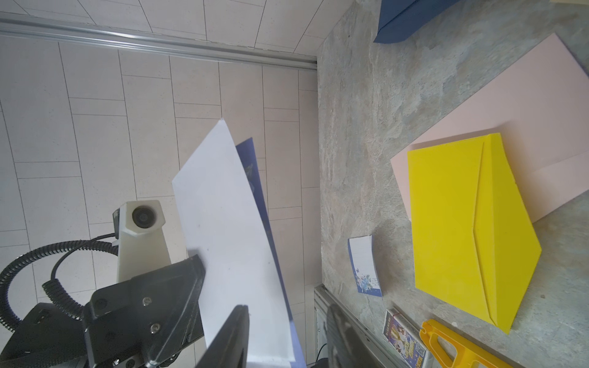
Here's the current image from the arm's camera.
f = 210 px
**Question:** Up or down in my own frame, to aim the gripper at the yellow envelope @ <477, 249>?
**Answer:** Down.

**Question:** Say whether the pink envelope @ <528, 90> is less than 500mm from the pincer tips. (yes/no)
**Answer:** Yes.

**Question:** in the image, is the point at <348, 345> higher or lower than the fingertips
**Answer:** Lower.

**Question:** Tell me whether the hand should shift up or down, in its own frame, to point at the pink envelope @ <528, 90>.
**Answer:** Up.

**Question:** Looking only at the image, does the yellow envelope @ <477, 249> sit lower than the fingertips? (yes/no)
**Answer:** No.

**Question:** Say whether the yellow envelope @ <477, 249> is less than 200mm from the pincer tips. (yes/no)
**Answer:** No.

